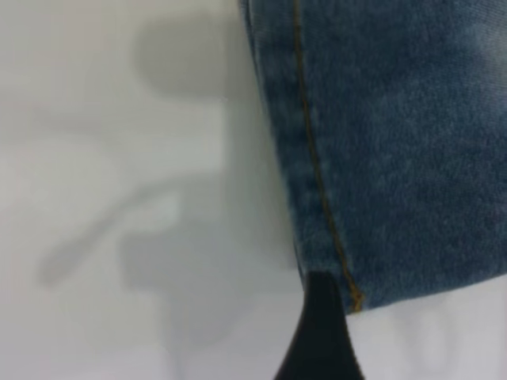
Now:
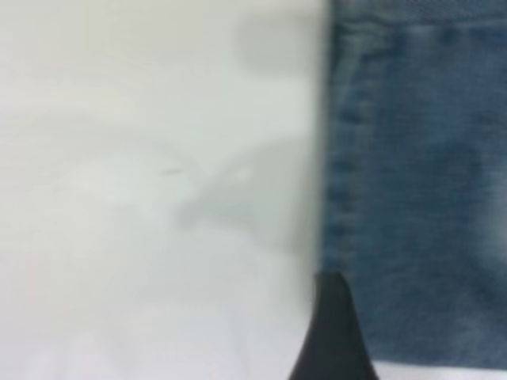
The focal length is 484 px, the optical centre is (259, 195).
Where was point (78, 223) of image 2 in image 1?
out of view
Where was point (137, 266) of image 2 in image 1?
out of view
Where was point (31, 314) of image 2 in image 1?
out of view
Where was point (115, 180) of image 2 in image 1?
out of view
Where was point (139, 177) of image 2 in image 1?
out of view
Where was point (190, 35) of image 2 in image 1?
out of view
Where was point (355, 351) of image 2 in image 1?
on the gripper
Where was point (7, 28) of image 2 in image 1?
out of view
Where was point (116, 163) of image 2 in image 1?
out of view
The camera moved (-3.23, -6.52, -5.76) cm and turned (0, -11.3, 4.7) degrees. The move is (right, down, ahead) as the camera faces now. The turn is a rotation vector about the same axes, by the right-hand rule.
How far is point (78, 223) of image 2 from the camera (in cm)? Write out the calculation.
Same point in image 1: out of view, so can't triangulate
Depth by eye ≈ 34.3 cm
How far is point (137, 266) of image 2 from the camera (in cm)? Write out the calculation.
Same point in image 1: out of view, so can't triangulate
Depth by eye ≈ 33.5 cm
